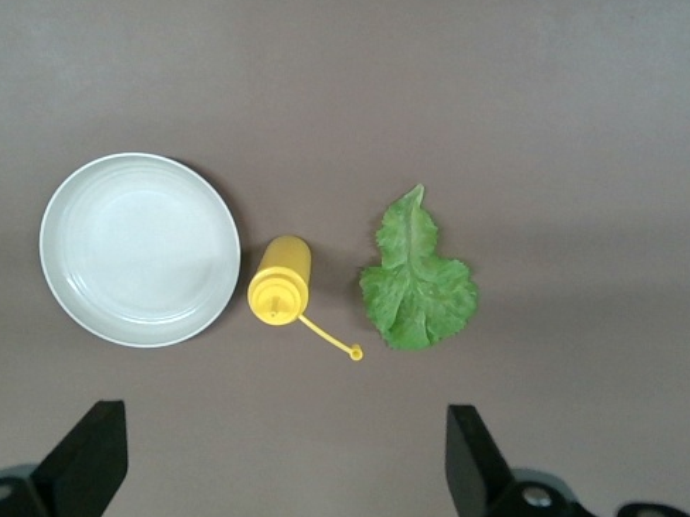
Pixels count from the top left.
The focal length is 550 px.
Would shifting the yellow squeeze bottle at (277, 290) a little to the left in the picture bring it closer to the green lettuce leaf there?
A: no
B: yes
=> A
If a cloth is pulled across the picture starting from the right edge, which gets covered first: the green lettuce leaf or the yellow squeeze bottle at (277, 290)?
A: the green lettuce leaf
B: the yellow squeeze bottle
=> A
